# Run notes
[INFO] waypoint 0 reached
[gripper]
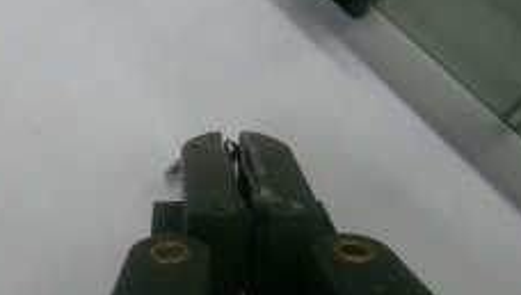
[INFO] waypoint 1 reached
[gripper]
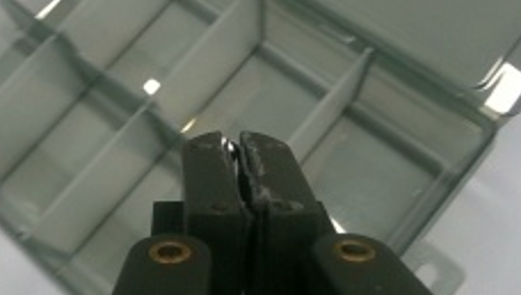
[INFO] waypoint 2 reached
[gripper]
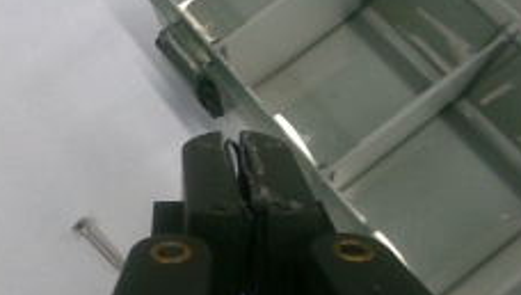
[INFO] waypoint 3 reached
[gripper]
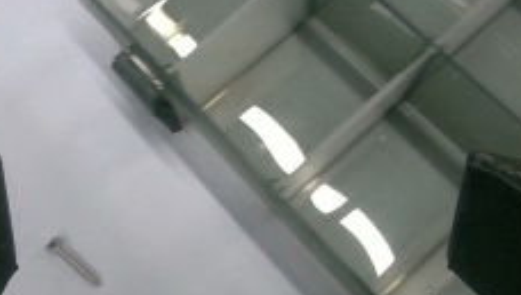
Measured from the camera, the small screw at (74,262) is 18 centimeters away.
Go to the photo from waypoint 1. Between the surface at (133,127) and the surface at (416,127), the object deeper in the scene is the surface at (416,127).
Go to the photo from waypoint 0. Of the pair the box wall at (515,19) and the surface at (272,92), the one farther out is the surface at (272,92).
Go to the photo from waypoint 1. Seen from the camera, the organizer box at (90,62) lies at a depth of 20 centimeters.
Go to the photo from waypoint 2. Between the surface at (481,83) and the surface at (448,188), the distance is 3 centimeters.
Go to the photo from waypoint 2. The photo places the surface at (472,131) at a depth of 18 centimeters.
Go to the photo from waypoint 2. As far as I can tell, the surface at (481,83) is 17 centimeters from the camera.
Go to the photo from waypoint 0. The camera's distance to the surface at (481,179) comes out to 13 centimeters.
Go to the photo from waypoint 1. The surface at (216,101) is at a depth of 22 centimeters.
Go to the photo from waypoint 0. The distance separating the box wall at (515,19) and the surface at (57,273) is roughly 12 centimeters.
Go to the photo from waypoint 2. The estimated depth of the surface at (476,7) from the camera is 15 centimeters.
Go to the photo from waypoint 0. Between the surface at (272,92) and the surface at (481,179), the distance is 6 centimeters.
